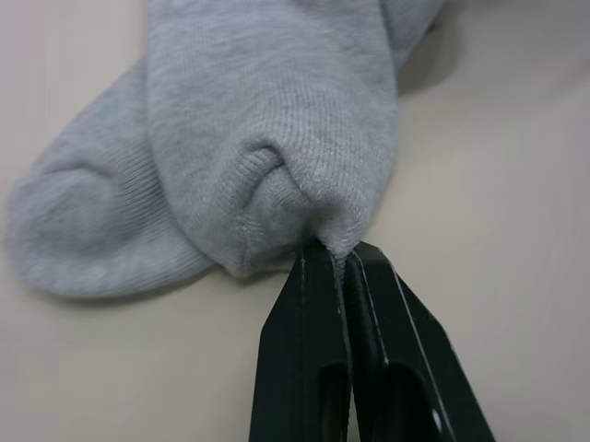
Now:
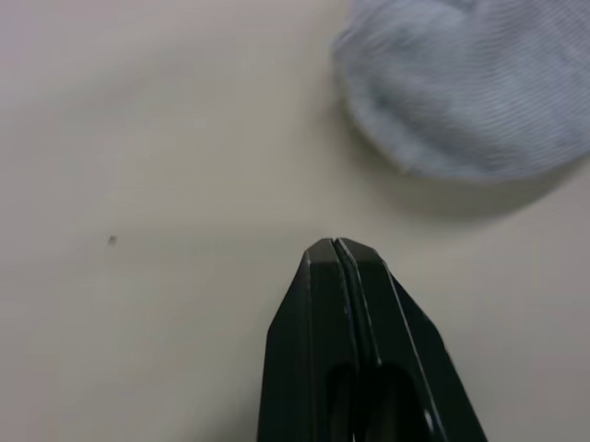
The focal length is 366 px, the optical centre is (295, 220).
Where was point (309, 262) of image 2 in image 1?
on the gripper
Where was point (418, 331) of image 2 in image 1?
on the gripper
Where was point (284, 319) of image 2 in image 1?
on the gripper
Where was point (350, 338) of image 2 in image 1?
on the gripper
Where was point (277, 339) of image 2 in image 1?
on the gripper
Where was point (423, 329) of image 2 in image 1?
on the gripper
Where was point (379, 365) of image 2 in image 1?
on the gripper
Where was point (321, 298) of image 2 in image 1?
on the gripper
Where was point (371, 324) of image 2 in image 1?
on the gripper
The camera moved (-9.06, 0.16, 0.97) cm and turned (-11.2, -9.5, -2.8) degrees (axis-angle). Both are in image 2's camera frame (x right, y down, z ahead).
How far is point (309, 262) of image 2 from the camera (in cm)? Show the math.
Same point in image 1: it moves with the camera, so can't triangulate
Estimated depth ≈ 7.5 cm
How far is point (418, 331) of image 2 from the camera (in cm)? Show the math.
Same point in image 1: it moves with the camera, so can't triangulate
Estimated depth ≈ 6.2 cm
